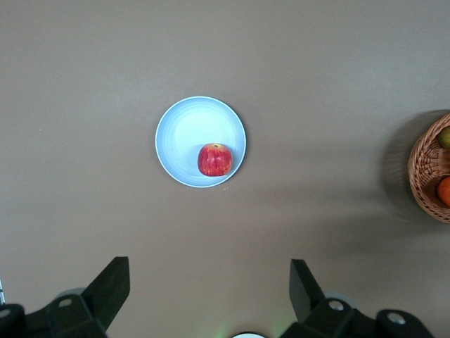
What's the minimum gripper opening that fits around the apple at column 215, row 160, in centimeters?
That'd be about 7.0 cm.

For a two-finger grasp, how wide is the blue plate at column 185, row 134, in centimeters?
About 20.2 cm across.

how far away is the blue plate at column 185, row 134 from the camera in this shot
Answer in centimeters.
Looks like 61.2 cm.

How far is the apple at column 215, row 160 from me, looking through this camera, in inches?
Somewhere near 22.0 in.

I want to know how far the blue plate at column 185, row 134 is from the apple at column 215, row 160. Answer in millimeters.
The distance is about 107 mm.

